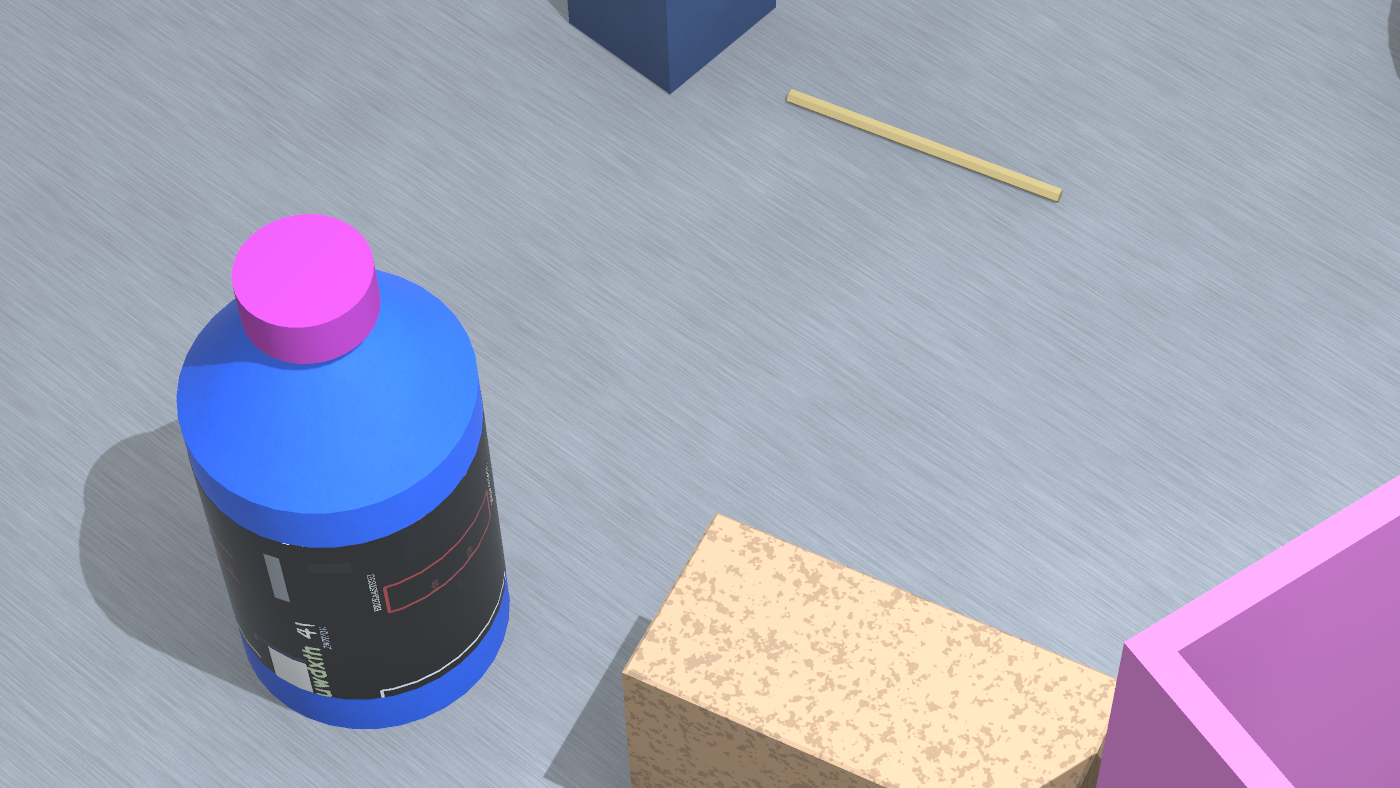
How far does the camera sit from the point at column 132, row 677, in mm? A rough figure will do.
736

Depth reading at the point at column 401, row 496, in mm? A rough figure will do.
650

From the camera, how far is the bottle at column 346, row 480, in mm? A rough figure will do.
644

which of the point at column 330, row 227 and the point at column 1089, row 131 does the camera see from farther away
point at column 1089, row 131

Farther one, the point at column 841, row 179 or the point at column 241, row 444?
point at column 841, row 179

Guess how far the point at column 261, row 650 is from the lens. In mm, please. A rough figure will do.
713

